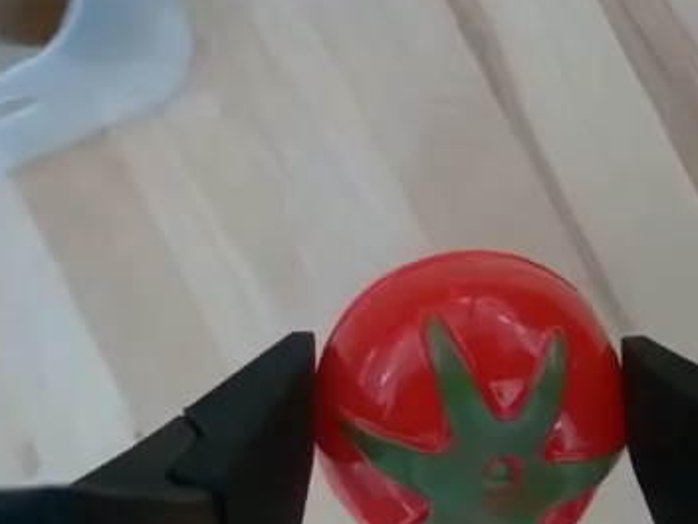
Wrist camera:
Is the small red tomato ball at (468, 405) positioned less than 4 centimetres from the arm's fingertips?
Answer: yep
